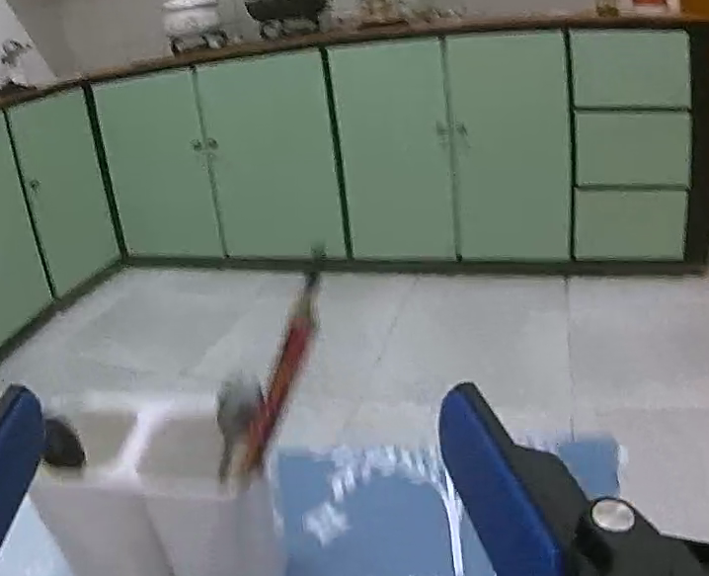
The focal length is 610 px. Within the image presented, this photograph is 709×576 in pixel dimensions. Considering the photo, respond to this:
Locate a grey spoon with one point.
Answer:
(239, 412)

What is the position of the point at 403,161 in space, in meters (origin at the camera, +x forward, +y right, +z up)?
(1.831, 0.155, 0.383)

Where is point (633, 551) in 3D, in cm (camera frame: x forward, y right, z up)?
(7.9, 4.4, -4.0)

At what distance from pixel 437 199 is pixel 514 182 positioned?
248 millimetres

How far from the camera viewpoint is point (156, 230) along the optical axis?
220.2 centimetres

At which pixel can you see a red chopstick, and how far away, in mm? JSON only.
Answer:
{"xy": [291, 353], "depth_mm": 239}

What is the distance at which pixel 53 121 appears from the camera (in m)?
1.854

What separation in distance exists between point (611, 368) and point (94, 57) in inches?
98.64

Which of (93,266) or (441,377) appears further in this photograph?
(93,266)

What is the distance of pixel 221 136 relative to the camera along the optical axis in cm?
195.5

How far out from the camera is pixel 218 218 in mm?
2103

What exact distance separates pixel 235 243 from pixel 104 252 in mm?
532

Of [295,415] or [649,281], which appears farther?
[649,281]

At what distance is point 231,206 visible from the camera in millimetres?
2069

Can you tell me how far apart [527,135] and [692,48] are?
578 millimetres

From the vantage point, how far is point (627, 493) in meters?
1.021

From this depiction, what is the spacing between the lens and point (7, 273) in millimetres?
1676

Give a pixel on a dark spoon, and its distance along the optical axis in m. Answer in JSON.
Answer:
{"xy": [64, 444], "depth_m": 0.336}

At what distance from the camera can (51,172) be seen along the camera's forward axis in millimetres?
1863

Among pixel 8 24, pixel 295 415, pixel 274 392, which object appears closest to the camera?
pixel 274 392
